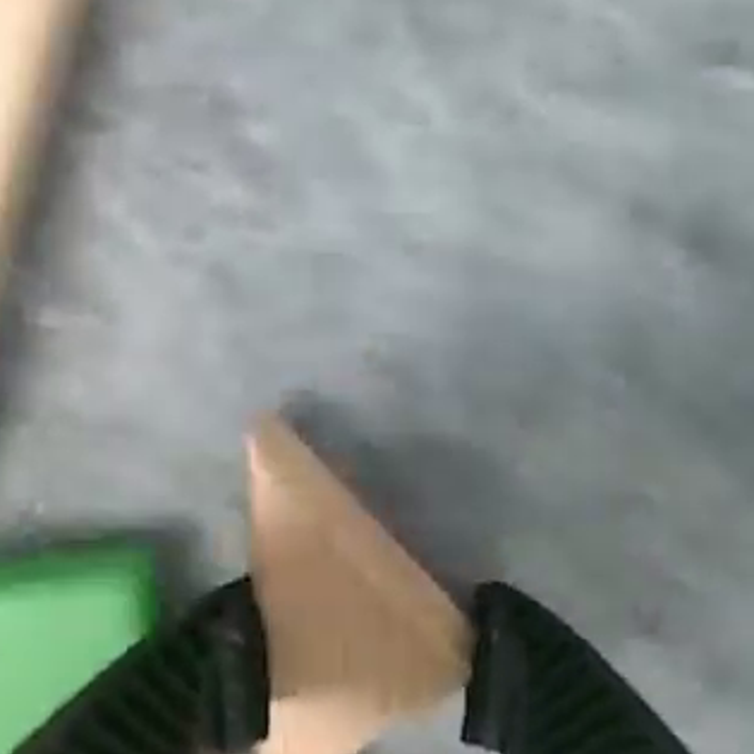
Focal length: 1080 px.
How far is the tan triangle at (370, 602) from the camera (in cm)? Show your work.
Actual size ≈ 2.1 cm
Edges: (261, 608), (452, 599)
Size in pixels = √((452 − 261)² + (608 − 599)²) = 191 px
Distance from the camera = focal length × actual size / size in pixels = 1080 × 2.1 / 191 = 11.9 cm
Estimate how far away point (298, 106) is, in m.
0.100
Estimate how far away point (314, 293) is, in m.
0.108
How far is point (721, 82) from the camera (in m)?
0.099
